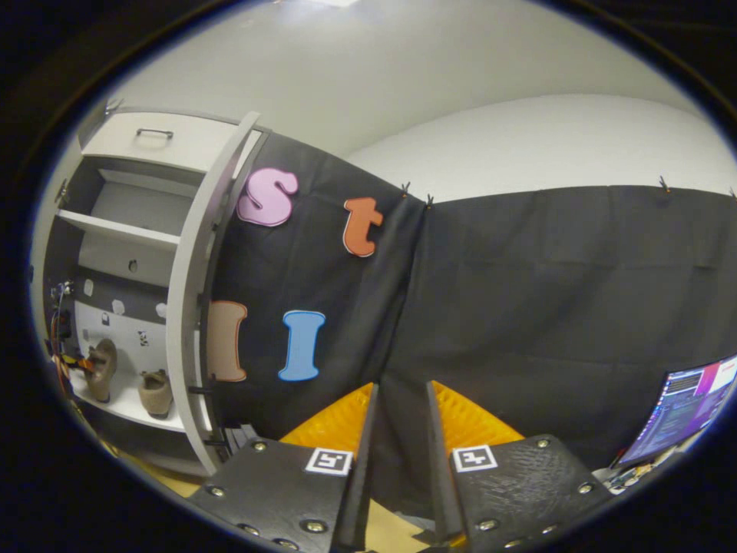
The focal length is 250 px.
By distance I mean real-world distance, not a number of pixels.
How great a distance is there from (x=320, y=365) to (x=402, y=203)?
881mm

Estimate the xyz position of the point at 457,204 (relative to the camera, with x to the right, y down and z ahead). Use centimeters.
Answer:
(39.1, -37.1, 101.5)

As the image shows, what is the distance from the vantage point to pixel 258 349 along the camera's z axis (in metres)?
0.769

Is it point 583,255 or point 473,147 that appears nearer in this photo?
point 583,255

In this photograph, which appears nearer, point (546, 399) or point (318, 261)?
point (546, 399)

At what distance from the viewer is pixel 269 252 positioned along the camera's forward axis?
0.788 metres

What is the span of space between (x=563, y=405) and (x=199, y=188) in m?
1.002

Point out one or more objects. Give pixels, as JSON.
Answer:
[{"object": "drawer", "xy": [153, 142]}, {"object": "lit screen", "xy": [682, 415]}, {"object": "cabinet", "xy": [129, 238]}]

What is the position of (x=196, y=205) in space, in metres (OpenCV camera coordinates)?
(-0.176, -0.080, 0.195)

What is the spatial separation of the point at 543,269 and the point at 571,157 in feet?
3.039

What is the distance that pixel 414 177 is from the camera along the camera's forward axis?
1622 mm

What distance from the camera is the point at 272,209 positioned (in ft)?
2.562

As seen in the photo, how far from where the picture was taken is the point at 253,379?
2.465 ft

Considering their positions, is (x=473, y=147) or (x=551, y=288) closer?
(x=551, y=288)

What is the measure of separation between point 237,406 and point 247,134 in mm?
928

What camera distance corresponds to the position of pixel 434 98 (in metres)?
1.490

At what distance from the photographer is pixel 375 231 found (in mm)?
1024

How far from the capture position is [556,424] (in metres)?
0.480
